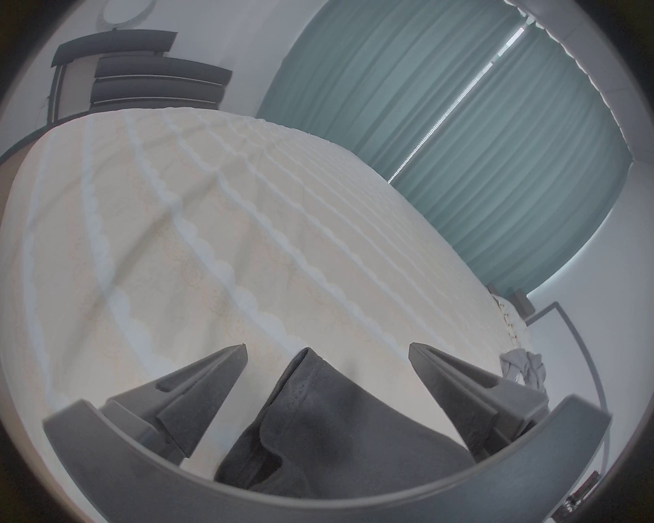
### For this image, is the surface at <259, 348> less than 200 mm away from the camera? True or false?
True.

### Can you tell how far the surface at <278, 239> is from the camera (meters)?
0.189 m.

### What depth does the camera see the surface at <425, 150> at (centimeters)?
110.7 cm.

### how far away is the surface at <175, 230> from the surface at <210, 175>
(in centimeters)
10.1 cm.

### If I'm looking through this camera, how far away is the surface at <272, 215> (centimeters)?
20.6 cm.

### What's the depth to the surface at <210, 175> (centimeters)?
18.2 cm.

